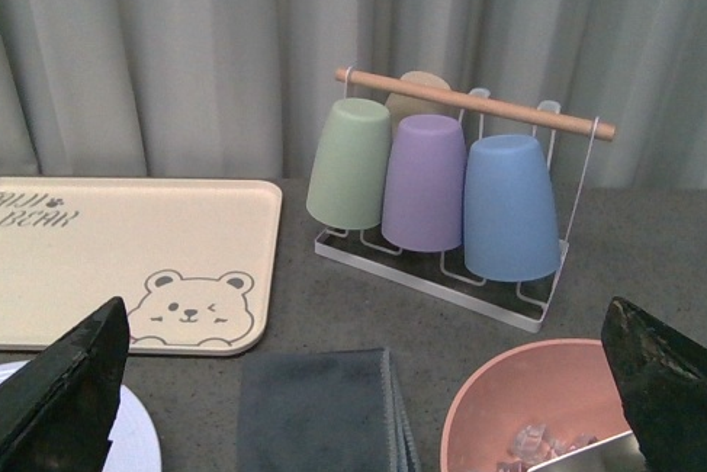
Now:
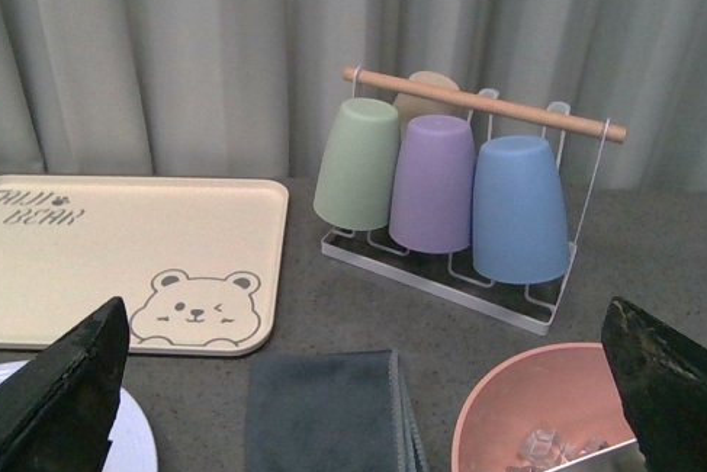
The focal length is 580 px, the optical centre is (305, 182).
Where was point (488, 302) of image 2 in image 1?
[480, 300]
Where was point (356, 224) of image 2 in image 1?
[349, 223]
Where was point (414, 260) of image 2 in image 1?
[406, 259]
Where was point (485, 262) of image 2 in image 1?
[477, 260]
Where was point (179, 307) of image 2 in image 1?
[172, 307]
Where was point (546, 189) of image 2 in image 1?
[536, 187]
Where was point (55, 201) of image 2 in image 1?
[50, 202]
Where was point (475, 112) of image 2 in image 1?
[466, 111]
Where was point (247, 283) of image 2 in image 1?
[240, 283]
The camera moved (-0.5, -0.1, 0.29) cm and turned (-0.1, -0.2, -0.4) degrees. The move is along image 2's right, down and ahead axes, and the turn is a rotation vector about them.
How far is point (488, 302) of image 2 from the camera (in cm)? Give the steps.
Same point in image 1: (480, 300)
Lens distortion: small
Without the rotation = (480, 300) rotated by (0.1, 0.2, 0.4) degrees = (481, 300)
Shift in x = 481 - 488 = -7 px, too small to triangulate
Depth: about 52.7 cm
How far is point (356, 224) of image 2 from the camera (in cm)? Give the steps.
Same point in image 1: (349, 223)
Lens distortion: small
Without the rotation = (349, 223) rotated by (0.1, 0.2, 0.4) degrees = (351, 222)
Shift in x = 351 - 356 = -5 px, too small to triangulate
Depth: about 54.5 cm
